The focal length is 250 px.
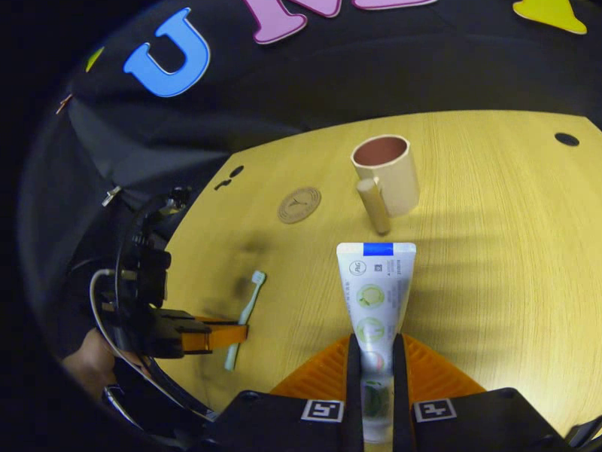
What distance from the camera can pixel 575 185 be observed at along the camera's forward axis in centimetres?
17.3

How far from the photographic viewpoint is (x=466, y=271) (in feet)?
0.703

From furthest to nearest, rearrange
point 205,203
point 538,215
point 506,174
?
point 205,203 → point 506,174 → point 538,215

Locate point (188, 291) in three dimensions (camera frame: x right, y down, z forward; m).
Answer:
(-0.255, 0.151, 0.471)

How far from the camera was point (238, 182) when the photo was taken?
2.228 ft

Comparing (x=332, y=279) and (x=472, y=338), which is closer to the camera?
(x=472, y=338)

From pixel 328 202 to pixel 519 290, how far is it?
0.329m

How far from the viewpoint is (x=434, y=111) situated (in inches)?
17.89

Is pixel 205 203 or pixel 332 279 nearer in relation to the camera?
pixel 332 279

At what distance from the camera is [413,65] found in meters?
0.350

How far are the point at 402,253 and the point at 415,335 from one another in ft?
0.530

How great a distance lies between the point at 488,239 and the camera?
0.724 ft

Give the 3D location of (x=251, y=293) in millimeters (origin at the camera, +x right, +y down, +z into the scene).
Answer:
(-83, 117, 366)

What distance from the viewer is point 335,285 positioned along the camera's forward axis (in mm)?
297

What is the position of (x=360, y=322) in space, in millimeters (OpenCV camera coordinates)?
(29, 59, 118)

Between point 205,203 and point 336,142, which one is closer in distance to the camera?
point 336,142

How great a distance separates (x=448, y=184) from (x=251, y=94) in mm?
542

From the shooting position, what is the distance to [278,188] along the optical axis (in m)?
0.534

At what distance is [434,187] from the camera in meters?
0.318

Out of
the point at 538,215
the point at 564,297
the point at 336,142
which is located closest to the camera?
the point at 564,297

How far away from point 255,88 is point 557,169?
0.681m

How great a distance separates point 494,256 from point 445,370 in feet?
0.662

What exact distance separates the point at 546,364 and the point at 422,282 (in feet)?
0.592
